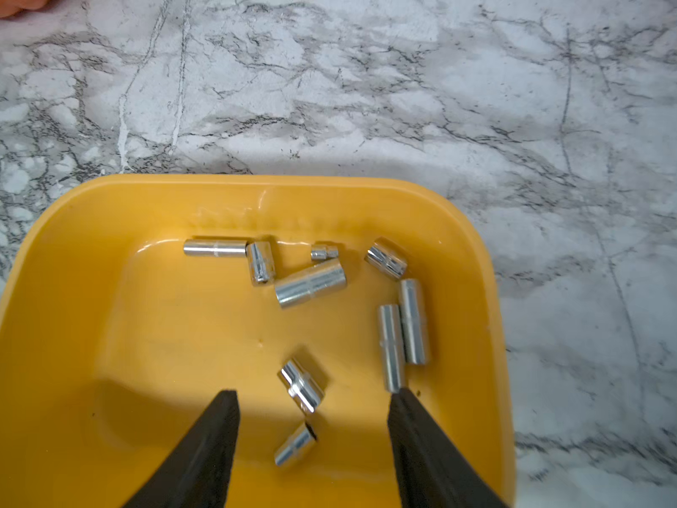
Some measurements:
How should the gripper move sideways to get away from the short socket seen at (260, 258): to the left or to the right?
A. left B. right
B.

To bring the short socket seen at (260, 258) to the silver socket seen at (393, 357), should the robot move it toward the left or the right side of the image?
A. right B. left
A.

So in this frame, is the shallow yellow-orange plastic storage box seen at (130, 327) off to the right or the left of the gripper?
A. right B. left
B.

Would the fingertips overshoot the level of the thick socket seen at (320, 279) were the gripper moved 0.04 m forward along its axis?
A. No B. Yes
A.

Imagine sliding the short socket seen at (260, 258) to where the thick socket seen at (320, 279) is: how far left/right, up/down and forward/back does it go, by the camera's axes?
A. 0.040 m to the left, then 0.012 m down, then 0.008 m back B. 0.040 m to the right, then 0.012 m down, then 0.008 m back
B.

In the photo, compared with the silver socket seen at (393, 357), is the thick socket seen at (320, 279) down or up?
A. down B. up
B.

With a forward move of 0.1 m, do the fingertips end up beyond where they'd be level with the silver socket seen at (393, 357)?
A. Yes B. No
A.

